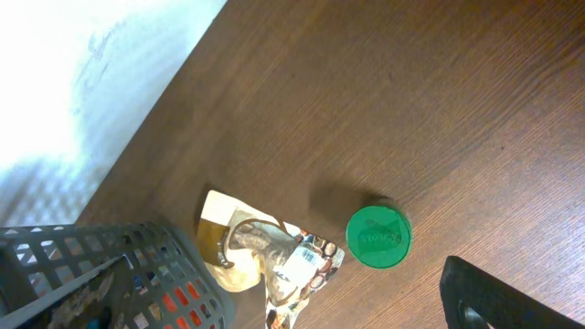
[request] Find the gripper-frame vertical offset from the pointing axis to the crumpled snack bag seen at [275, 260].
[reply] You'd move 20.8 cm down.
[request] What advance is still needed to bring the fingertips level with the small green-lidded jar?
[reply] 17.6 cm or so.
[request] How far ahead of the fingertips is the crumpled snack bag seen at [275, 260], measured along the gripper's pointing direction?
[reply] Still 23.1 cm.
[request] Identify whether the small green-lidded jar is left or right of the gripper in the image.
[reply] The answer is right.
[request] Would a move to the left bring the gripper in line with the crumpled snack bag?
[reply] yes
